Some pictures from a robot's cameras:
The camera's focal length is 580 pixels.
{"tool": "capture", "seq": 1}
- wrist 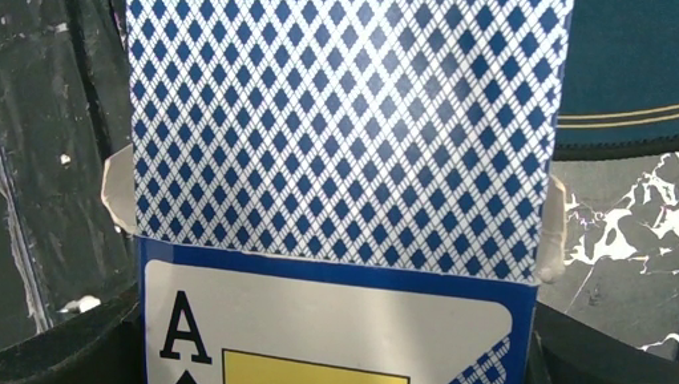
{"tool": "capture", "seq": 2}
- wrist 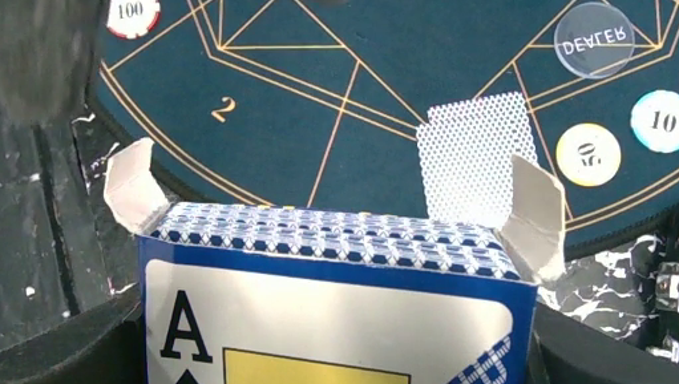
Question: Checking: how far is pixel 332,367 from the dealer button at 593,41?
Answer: 13.9 inches

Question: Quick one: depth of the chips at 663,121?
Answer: 14.5 inches

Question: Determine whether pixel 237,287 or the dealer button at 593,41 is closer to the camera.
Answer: Pixel 237,287

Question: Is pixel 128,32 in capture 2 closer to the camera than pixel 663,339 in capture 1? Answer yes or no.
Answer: No

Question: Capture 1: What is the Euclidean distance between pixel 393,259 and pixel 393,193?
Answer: 0.4 inches

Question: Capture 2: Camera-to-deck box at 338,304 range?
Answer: 3.4 inches

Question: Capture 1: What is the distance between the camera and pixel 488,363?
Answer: 3.3 inches

